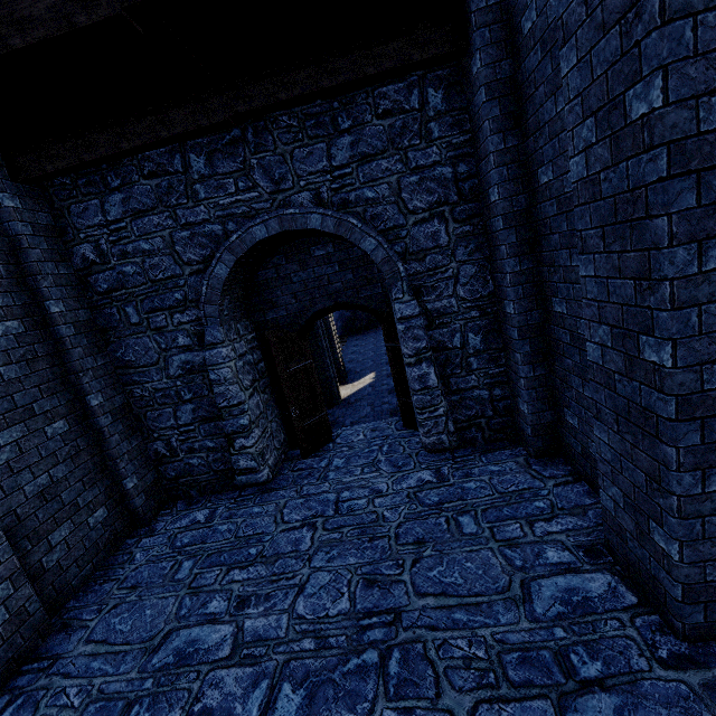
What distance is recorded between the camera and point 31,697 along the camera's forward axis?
3588mm

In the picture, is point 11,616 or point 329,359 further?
point 329,359

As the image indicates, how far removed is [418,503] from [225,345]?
3.87 metres

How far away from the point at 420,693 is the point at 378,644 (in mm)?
535

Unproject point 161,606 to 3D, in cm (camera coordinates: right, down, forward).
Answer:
(-237, 301, 433)

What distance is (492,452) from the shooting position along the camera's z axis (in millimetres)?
5844

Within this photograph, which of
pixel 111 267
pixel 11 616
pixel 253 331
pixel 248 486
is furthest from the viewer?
pixel 253 331

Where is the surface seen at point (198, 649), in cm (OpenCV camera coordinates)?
(-163, 299, 367)

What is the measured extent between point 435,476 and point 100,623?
4698 millimetres

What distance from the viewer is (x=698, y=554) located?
8.39 ft

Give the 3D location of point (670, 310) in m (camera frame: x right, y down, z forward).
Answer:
(1.91, -0.29, 2.19)

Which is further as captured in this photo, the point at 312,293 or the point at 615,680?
the point at 312,293

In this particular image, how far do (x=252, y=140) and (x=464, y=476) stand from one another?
19.2ft

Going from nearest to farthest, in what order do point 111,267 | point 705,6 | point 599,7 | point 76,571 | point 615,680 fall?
point 705,6
point 599,7
point 615,680
point 76,571
point 111,267

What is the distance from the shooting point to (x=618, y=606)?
3.12 m

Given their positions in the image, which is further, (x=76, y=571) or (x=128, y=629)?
(x=76, y=571)

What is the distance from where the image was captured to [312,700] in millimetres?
2973

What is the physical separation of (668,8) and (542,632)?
4.31 meters

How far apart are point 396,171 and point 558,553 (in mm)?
5197

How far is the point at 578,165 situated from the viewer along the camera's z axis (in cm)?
274

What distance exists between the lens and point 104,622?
430 centimetres

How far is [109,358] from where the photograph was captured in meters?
6.09

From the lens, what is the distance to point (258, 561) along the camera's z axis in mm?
4695
